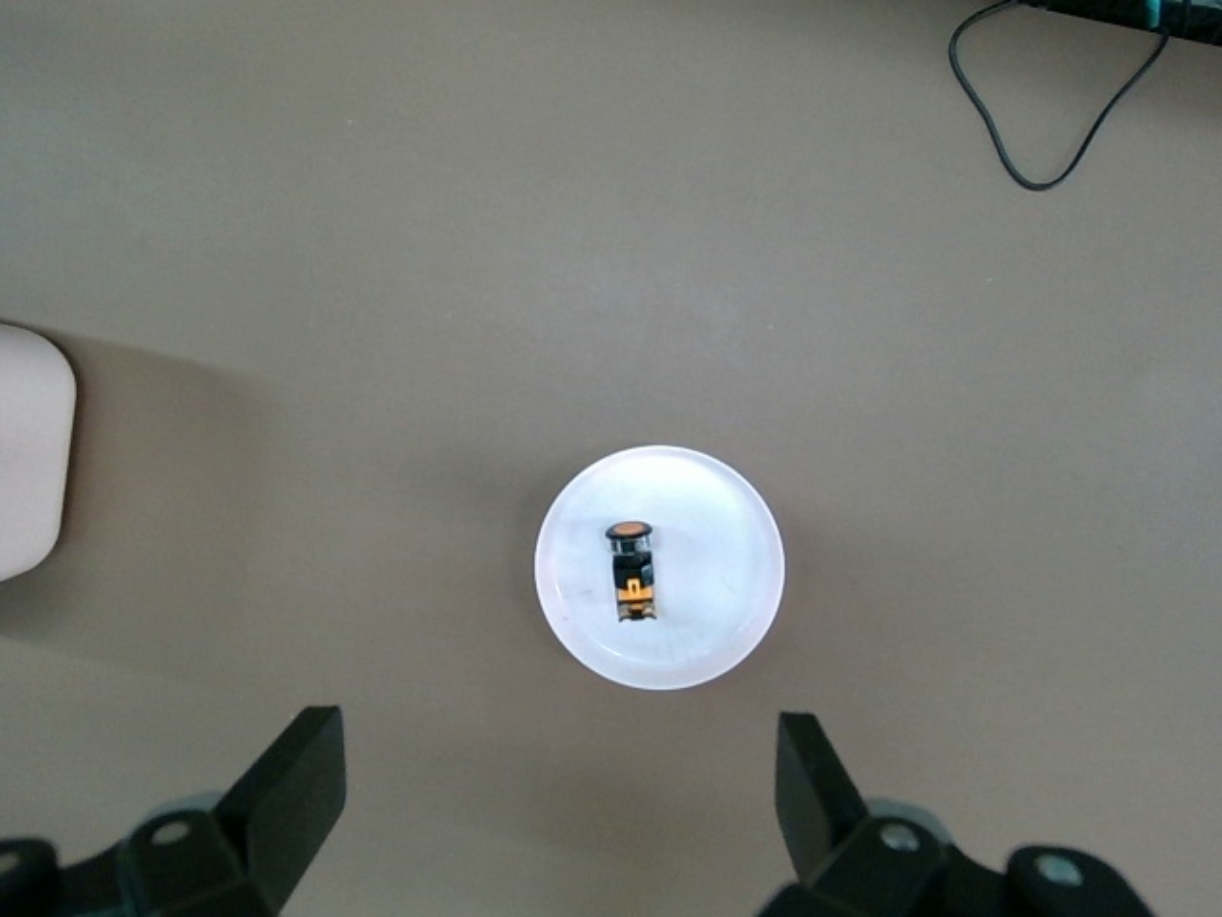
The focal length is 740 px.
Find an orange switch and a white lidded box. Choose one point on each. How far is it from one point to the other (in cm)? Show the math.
Orange switch: pixel (629, 564), depth ≈ 53.3 cm
White lidded box: pixel (31, 449), depth ≈ 53.6 cm
Difference across the image ≈ 44.6 cm
Depth difference = 53.6 − 53.3 = 0.3 cm
Straight-line distance = √(difference across the image² + depth difference²) = √(44.6² + 0.3²) = 44.6 cm
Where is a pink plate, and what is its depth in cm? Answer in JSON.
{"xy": [726, 614], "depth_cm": 56.3}
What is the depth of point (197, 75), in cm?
55.5
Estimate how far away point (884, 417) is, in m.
0.545
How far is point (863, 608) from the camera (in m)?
0.559
